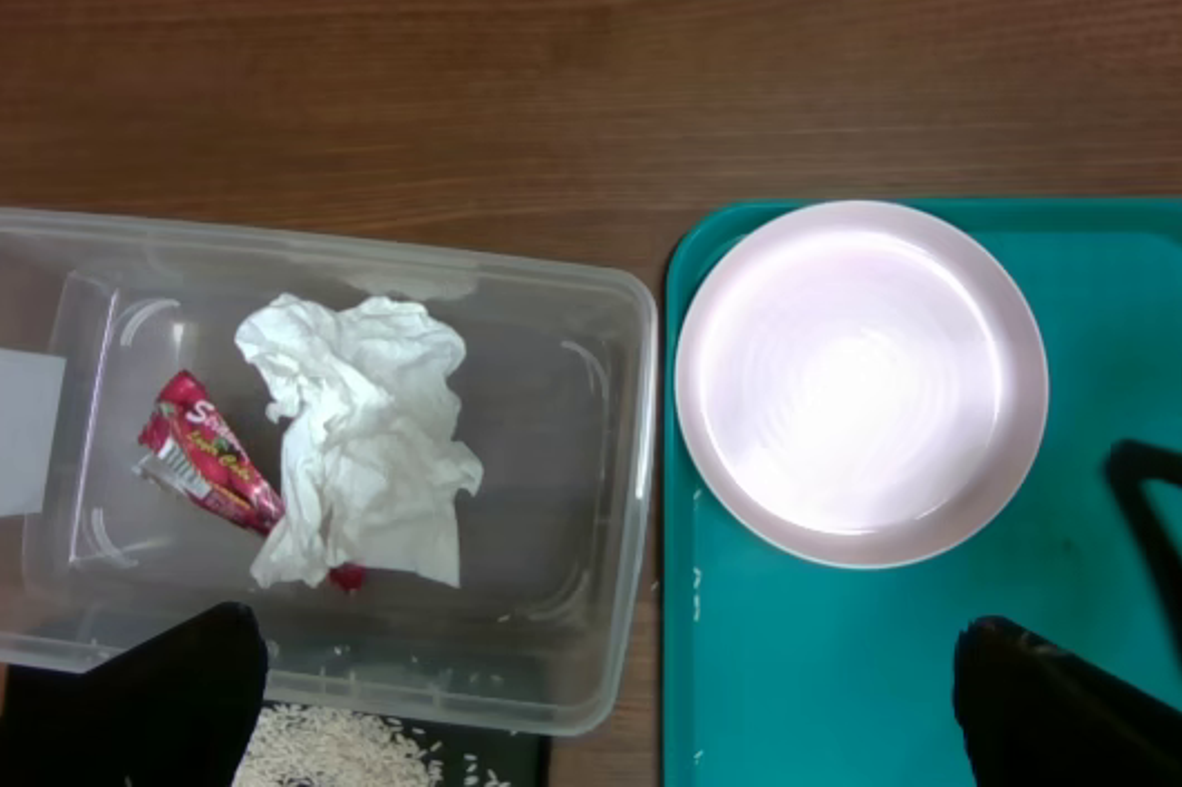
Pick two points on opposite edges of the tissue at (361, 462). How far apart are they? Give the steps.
True span ≈ 12.7 cm
Edges: (350, 310), (370, 568)
Span in pixels = √((370 − 350)² + (568 − 310)²) = 259 px
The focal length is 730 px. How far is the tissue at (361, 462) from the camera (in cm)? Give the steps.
Depth = focal length × true span / span in pixels = 730 × 12.7 / 259 = 35.8 cm
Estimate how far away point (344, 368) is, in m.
0.333
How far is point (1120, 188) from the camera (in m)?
0.392
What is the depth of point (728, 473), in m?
0.378
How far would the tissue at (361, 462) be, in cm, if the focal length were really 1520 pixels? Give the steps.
Depth = focal length × true span / span in pixels = 1520 × 12.7 / 259 = 74.5 cm
